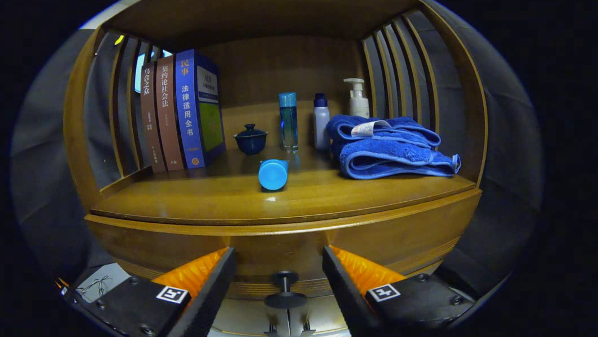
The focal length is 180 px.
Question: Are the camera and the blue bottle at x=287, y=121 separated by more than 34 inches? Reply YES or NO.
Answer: NO

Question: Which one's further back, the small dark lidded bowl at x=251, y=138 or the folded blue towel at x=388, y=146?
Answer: the small dark lidded bowl

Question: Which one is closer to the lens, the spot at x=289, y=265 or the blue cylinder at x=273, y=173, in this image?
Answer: the spot at x=289, y=265

